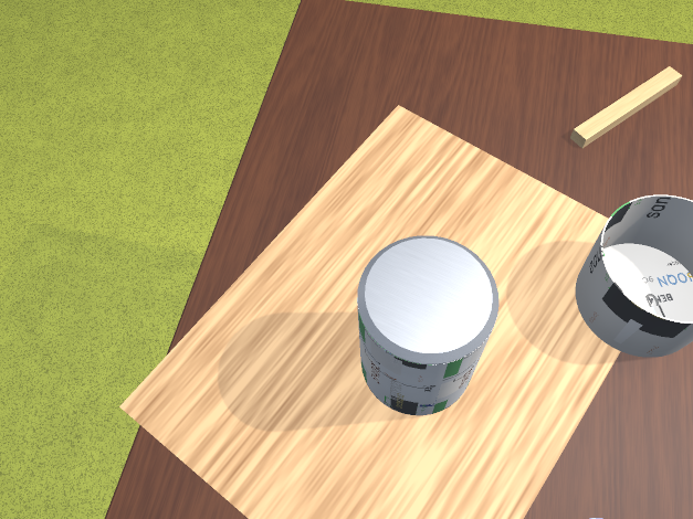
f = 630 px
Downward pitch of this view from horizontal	62°
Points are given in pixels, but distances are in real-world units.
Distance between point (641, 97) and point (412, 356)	33.9 cm
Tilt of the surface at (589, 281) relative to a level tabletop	88°
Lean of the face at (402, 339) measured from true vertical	89°
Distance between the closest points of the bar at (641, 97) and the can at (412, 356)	19.0 cm
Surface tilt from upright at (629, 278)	90°
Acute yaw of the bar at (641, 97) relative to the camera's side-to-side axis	35°
